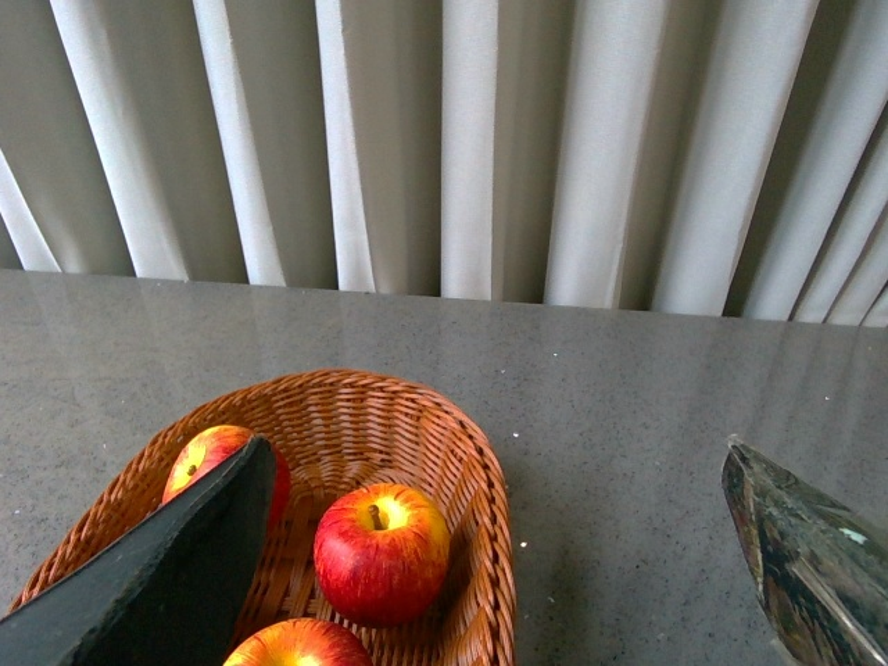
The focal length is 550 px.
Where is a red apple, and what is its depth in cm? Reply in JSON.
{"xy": [383, 537], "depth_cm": 27.9}
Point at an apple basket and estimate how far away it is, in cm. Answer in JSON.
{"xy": [350, 429], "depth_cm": 43.1}
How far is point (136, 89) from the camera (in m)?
0.595
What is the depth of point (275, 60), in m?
0.578
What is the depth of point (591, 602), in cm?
34.5
